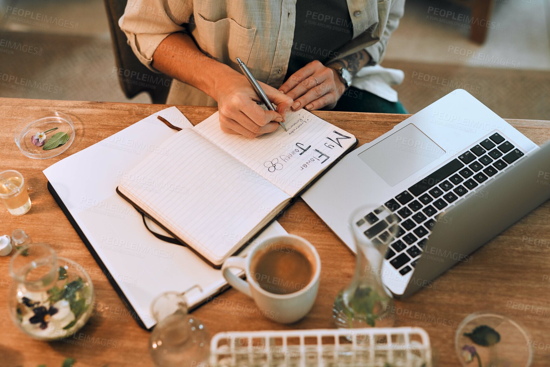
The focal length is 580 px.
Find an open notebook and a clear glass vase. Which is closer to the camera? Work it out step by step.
Open notebook: pixel (230, 180), depth: about 70.8 cm
Clear glass vase: pixel (368, 271), depth: about 57.8 cm
Compare the depths: 57.8 < 70.8
Closer to the camera: clear glass vase
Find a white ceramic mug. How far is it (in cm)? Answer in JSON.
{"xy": [274, 300], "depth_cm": 57.5}
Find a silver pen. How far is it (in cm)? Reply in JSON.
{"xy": [257, 88], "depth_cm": 77.8}
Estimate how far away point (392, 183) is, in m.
0.723
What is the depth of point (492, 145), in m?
0.742
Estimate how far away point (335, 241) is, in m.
0.683
